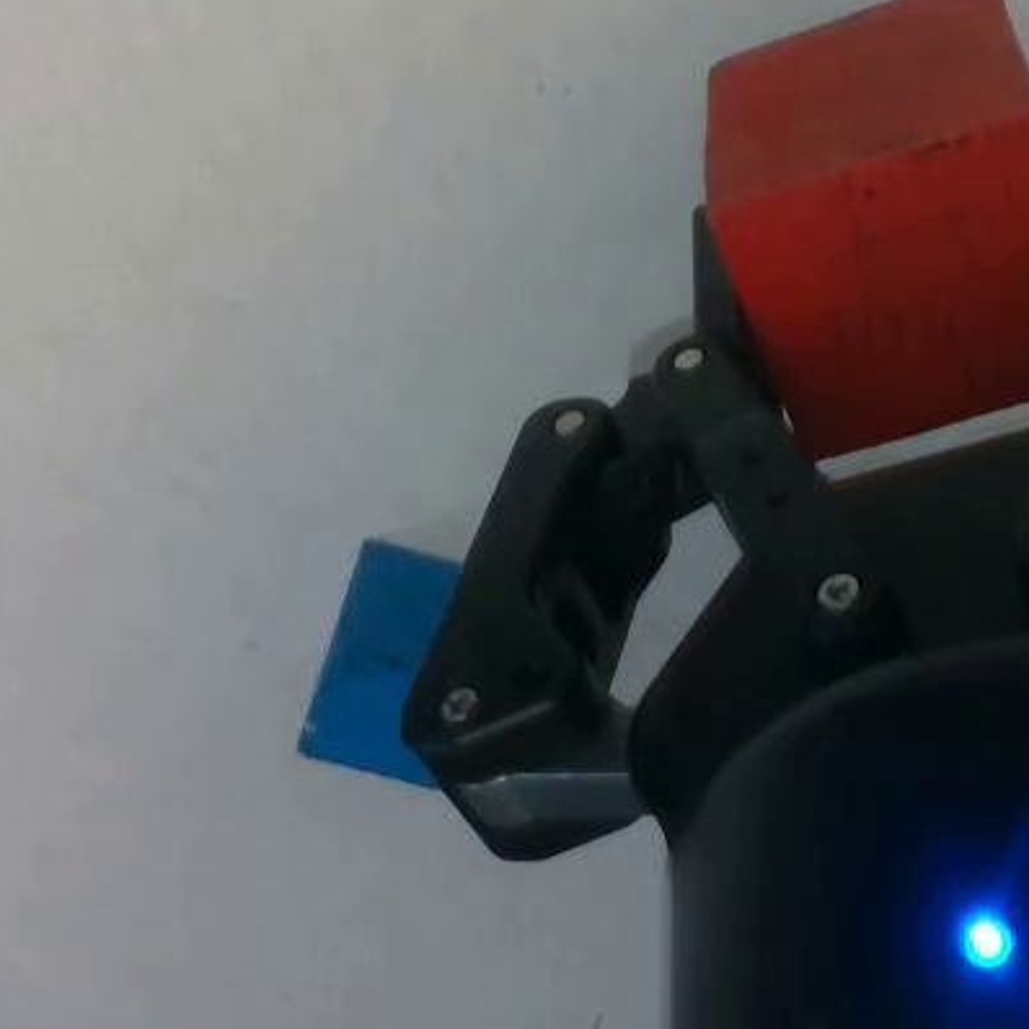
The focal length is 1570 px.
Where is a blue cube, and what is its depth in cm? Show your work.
Location: (381, 657)
Edge pixels: (364, 772), (419, 551)
Size in the image = sqrt((419 - 364)^2 + (772 - 551)^2) = 228 px
True size: about 6.9 cm
Distance = focal length * true size / size in the image = 1570 * 6.9 / 228 = 47.5 cm
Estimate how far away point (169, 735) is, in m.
0.55
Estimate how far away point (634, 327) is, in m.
0.44
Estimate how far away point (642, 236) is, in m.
0.42
